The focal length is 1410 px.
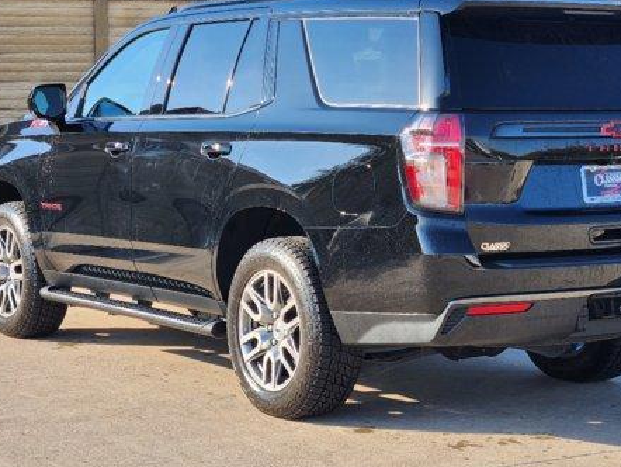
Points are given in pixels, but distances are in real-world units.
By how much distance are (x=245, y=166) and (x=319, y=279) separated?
727mm

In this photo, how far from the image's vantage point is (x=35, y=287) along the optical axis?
8.47 metres

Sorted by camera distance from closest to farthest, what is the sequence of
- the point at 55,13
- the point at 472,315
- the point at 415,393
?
the point at 472,315 < the point at 415,393 < the point at 55,13

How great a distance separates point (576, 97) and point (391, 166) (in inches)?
36.3

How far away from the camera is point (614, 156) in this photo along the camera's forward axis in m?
6.05

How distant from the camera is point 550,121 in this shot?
19.5ft

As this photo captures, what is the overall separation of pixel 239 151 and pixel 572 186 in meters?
1.64

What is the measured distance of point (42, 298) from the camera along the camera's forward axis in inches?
333

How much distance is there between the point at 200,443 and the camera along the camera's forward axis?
605cm

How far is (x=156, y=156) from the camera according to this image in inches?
287

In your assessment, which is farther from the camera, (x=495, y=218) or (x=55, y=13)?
(x=55, y=13)

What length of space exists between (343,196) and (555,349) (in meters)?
1.70

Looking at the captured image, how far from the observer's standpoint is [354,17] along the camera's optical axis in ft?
21.1

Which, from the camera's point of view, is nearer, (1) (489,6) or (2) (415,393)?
(1) (489,6)

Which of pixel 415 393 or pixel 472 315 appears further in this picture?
pixel 415 393

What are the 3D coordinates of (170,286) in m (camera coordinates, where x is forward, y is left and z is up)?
(7.39, 0.73, -0.27)

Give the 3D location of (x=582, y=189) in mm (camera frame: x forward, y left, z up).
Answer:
(5971, -1160, 189)

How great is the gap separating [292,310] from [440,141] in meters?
1.18

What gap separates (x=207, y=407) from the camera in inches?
268

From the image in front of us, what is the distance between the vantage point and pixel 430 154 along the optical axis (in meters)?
5.74

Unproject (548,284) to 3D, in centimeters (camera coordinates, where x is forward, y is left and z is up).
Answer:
(582, -99, -21)

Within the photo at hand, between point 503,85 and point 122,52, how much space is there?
115 inches

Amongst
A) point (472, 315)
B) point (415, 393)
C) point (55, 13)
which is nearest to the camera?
point (472, 315)
